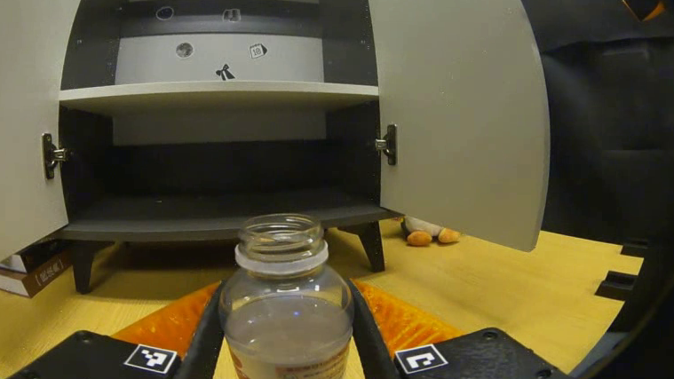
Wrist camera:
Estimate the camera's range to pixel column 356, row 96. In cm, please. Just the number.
39.6

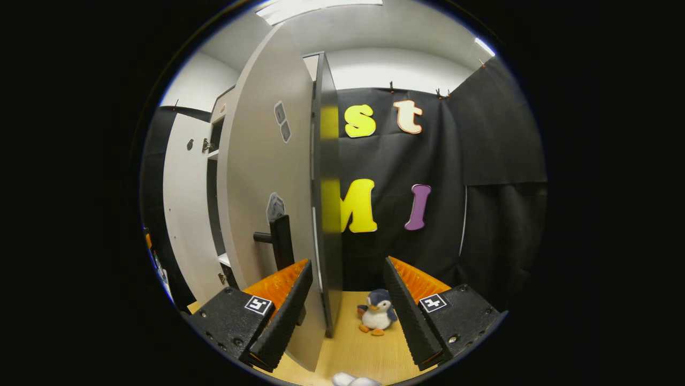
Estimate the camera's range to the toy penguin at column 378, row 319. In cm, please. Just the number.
42.5

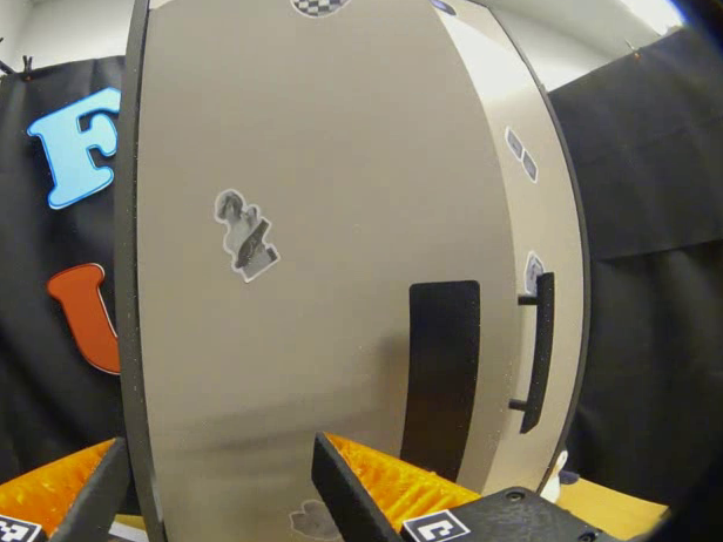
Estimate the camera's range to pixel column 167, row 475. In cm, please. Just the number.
23.9

